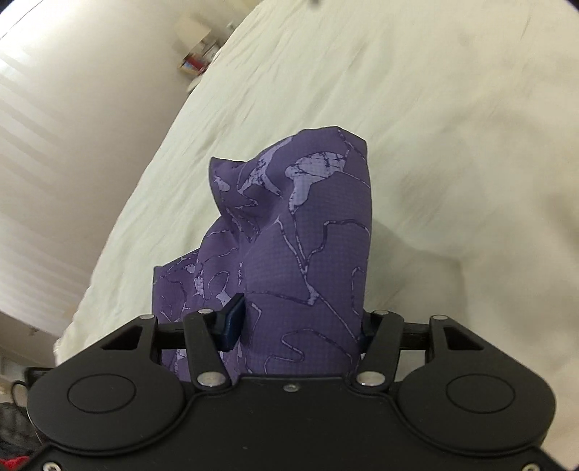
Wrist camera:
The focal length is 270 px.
What distance is there between the garment at [308, 225] and the point at [411, 382]?
Options: 2 in | 4 in | 1 in | 3 in
Answer: 3 in
Guess how far the white wall at [72, 127] is from the lens.
Options: 113 in | 41 in | 68 in
Answer: 41 in
Could you tell me how far apart the point at [361, 333] and the point at [381, 225] really are?
Options: 5 in | 8 in
Answer: 5 in
In terms of depth, which comes first from the camera: the garment at [308, 225] or the point at [457, 75]?
Options: the point at [457, 75] | the garment at [308, 225]
Answer: the garment at [308, 225]
Could you check if the point at [381, 225] is closer to the camera than 10 in?
Options: Yes | No
Answer: Yes
Give me the depth of the point at [411, 382].
Options: 3 in | 2 in
Answer: 2 in
